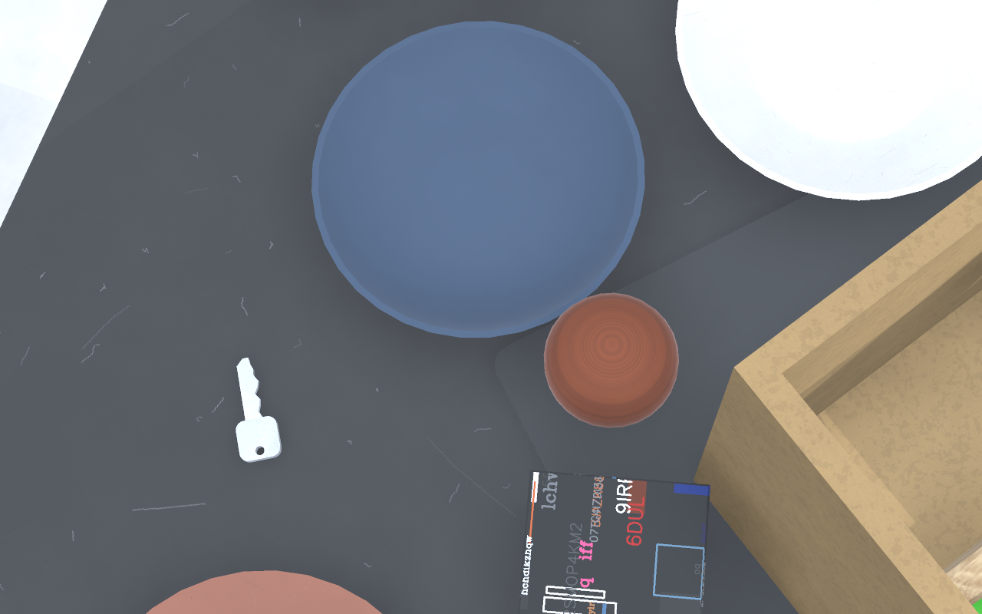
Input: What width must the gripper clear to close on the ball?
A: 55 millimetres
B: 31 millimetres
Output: A: 55 millimetres
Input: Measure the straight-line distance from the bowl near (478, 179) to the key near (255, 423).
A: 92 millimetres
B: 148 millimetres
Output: B: 148 millimetres
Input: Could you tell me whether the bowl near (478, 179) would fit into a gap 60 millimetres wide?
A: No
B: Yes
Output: A: No
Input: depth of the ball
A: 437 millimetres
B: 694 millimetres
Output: B: 694 millimetres
